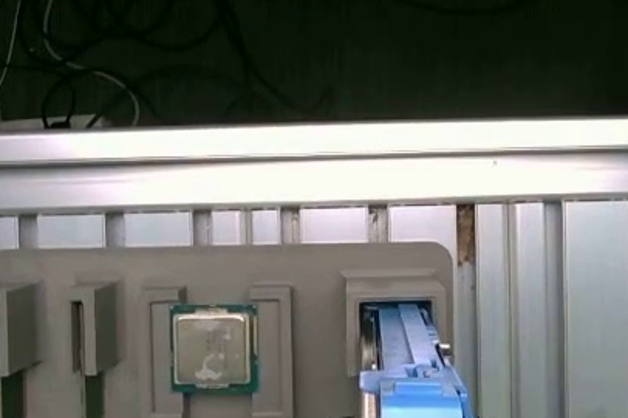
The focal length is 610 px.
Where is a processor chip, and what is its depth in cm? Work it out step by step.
Location: (214, 339)
Opposite edges: (213, 305), (213, 390)
Size in pixels = 390 − 305 = 85 px
True size ≈ 3.6 cm
Depth = focal length × true size / size in pixels = 610 × 3.6 / 85 = 25.8 cm
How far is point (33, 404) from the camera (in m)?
0.268
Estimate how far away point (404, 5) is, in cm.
109.5
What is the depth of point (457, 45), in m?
1.100
